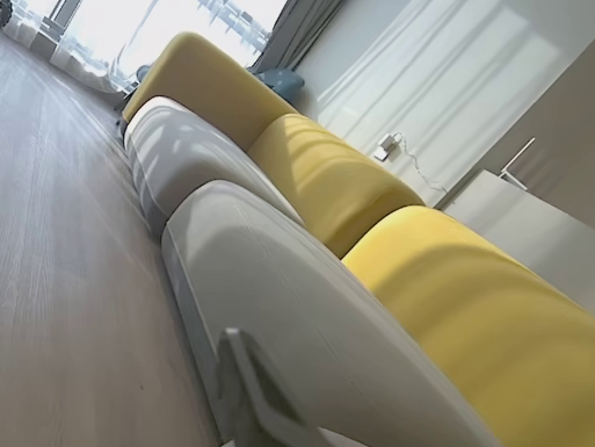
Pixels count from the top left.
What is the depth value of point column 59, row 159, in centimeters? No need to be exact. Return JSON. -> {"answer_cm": 195}
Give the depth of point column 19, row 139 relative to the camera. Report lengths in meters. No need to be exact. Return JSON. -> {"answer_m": 1.81}
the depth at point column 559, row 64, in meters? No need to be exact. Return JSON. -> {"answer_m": 2.51}
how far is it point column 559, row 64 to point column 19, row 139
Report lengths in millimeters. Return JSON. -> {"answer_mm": 2002}
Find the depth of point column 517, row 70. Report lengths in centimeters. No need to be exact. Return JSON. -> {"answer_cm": 264}
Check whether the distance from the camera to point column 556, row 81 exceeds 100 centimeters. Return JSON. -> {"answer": true}
